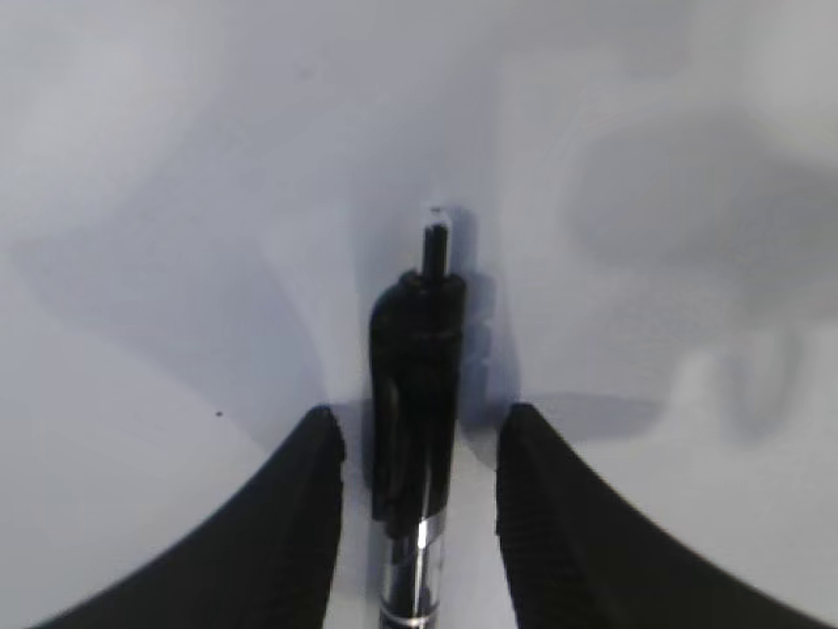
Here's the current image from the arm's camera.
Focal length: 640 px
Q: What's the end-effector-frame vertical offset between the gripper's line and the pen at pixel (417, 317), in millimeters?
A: up 26
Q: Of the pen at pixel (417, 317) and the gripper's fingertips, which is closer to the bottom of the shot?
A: the gripper's fingertips
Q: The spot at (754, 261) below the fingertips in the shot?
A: no
